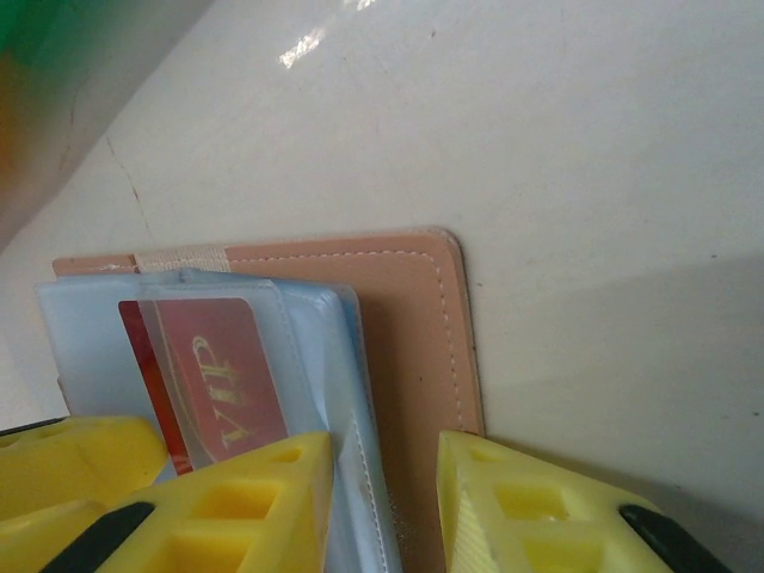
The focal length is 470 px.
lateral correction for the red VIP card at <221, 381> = Left
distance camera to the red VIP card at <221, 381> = 10.6 cm
